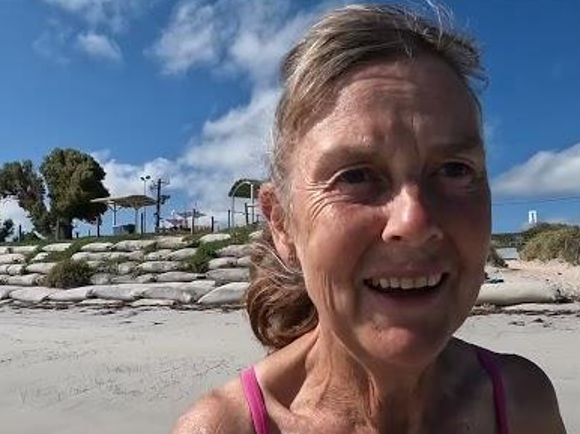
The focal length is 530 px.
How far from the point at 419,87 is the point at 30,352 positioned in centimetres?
906

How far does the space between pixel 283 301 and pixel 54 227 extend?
51302 millimetres

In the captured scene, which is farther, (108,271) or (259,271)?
(108,271)

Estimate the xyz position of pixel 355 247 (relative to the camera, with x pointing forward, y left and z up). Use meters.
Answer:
(1.23, -0.15, -0.07)

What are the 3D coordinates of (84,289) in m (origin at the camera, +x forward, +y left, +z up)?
(17.93, 6.82, -2.44)

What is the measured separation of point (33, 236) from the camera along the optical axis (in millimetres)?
45134

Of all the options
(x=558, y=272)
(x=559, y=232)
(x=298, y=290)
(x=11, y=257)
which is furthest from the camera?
(x=11, y=257)

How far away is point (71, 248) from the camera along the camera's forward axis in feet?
85.5

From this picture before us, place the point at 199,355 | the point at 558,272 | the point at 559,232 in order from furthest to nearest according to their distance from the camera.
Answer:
the point at 559,232, the point at 558,272, the point at 199,355

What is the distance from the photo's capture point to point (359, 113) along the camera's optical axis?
1305 mm

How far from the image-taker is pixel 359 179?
1.28 metres

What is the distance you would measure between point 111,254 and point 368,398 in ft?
77.5

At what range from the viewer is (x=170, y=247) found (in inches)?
933

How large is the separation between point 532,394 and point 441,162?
96 cm

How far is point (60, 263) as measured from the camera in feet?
71.1

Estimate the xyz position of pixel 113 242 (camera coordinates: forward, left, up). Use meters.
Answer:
(25.88, 8.43, -1.27)

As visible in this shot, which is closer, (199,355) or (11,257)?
(199,355)

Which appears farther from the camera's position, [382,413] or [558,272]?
[558,272]

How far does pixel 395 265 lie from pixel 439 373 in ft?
2.11

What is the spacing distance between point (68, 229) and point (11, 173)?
1250cm

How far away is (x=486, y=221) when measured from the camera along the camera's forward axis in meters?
1.32

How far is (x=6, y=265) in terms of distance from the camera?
88.9ft

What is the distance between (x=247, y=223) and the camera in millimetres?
25975
